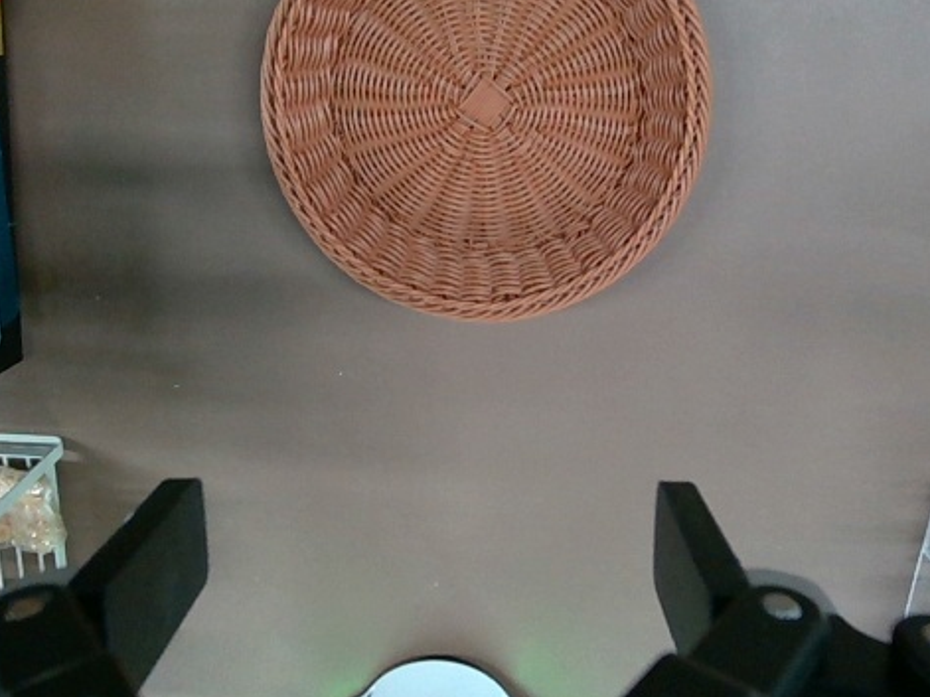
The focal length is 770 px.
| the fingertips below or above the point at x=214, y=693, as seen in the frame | above |
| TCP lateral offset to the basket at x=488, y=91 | 0.011 m to the right |
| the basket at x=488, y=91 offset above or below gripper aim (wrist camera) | 0.097 m up |
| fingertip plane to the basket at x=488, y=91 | 0.393 m |
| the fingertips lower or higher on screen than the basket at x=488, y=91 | lower |
